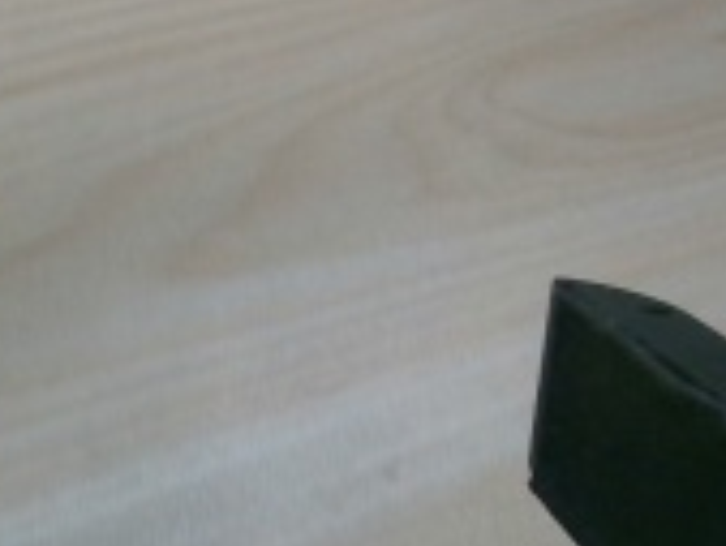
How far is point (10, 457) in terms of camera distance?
13.4 centimetres

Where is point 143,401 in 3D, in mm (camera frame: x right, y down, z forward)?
(-35, 21, 146)

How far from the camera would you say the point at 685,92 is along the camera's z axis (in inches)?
9.10

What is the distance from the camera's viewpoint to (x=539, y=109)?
214 mm

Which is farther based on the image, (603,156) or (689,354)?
(603,156)

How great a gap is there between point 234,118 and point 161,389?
0.064 metres

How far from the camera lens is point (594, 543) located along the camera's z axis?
0.315 feet

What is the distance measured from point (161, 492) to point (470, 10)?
14.2cm

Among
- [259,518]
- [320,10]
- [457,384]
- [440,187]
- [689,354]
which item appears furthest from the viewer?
[320,10]

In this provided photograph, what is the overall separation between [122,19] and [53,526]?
11.3 cm

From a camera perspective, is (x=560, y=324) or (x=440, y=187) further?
(x=440, y=187)

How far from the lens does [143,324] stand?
0.154m

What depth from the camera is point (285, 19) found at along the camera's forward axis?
21.0 cm

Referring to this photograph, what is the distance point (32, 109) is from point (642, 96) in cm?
13.5

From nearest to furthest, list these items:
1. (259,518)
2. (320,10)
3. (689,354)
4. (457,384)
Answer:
1. (689,354)
2. (259,518)
3. (457,384)
4. (320,10)

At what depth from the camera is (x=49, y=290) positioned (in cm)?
15.2

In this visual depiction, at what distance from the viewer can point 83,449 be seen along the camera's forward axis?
5.46 inches

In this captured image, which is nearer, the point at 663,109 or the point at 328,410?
the point at 328,410

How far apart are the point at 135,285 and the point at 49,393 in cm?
2.6

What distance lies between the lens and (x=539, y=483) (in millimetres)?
105

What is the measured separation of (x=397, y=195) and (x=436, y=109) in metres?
0.027

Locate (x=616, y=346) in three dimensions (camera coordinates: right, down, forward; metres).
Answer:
(0.022, 0.007, 0.092)

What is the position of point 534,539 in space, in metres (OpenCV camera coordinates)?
(0.025, 0.041, 0.153)
